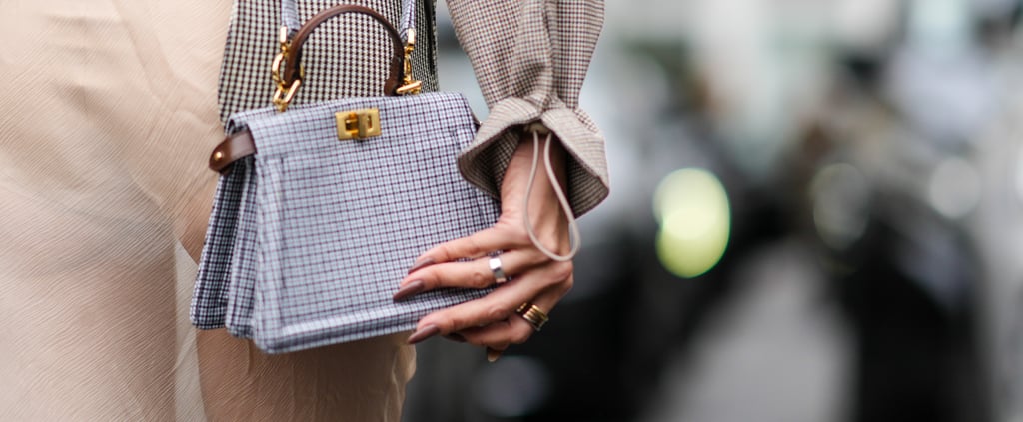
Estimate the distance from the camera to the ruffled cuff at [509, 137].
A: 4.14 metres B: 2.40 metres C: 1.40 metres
C
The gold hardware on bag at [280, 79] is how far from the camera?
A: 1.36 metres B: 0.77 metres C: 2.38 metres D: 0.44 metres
A
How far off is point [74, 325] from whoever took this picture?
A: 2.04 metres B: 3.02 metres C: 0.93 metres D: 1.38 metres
D
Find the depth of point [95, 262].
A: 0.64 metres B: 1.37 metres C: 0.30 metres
B
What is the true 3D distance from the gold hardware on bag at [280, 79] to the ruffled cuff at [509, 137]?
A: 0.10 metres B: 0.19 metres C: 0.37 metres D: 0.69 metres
B
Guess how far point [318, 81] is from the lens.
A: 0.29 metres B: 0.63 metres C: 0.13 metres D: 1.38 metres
D
